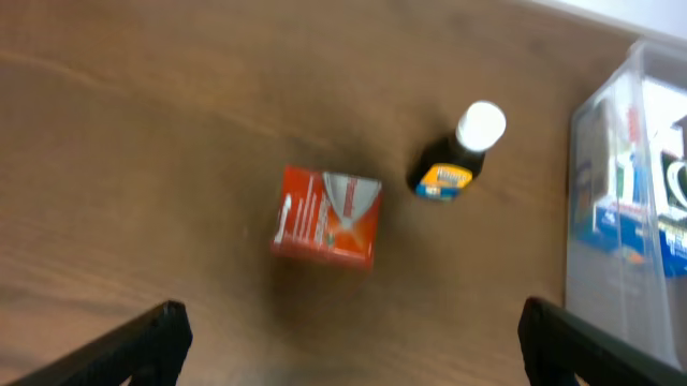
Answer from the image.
<question>Taking rightward in the camera view as positive, is the sideways position of the white cap at pixel column 480, row 129 minus that of the gripper negative or positive?
(A) negative
(B) positive</question>
<answer>B</answer>
<question>Of the two upright gridlines in a rule-of-thirds overlay, which one, left or right, is closer to the white cap at pixel column 480, row 129?
(A) right
(B) left</question>
<answer>A</answer>
